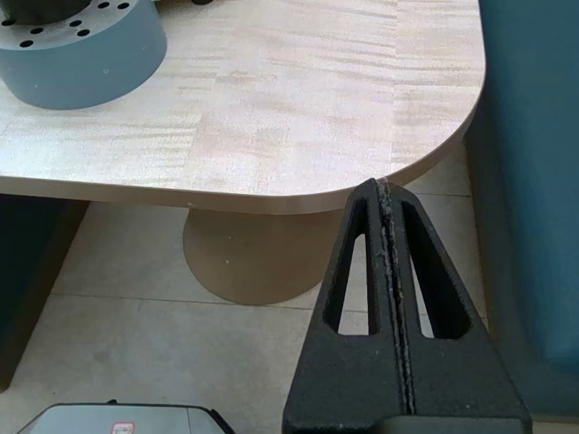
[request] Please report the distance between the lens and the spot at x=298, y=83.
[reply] 0.332 m
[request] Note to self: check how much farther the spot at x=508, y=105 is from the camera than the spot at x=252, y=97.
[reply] 0.411 m
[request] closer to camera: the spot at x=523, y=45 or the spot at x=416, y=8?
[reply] the spot at x=416, y=8
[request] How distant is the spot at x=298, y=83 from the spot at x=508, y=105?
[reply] 0.557 m
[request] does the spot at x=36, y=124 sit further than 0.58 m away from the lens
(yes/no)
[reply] no
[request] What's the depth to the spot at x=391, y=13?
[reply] 0.358 m
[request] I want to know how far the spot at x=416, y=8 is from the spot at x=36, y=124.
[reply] 0.295 m
